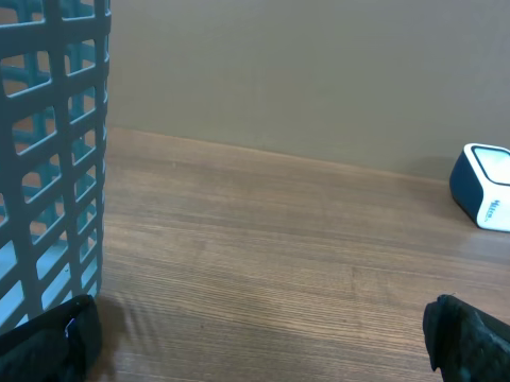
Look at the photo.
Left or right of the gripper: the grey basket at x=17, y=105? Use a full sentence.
In this image, the grey basket sits on the gripper's left.
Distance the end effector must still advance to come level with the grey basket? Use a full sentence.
Along where the gripper points, the separation between its tips and the grey basket is 0.053 m.
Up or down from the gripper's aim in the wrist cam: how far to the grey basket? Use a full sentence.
Relative to where the jaws point in the wrist view, the grey basket is 0.046 m up.
